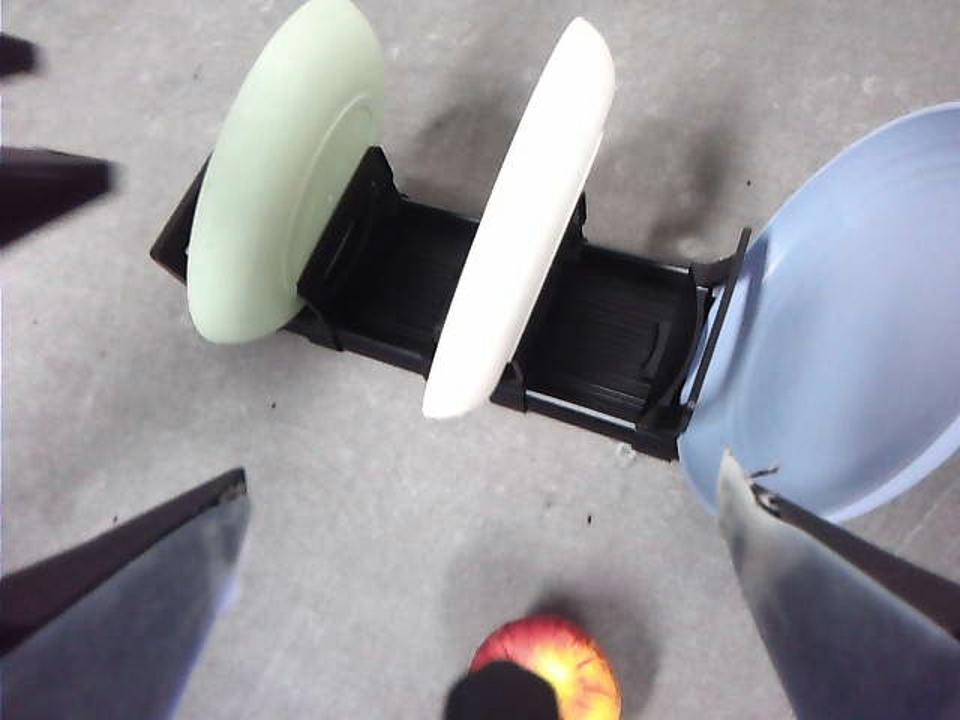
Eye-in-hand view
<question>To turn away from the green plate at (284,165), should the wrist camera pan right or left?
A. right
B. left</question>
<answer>A. right</answer>
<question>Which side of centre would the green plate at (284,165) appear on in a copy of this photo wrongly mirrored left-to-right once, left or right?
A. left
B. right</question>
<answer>B. right</answer>
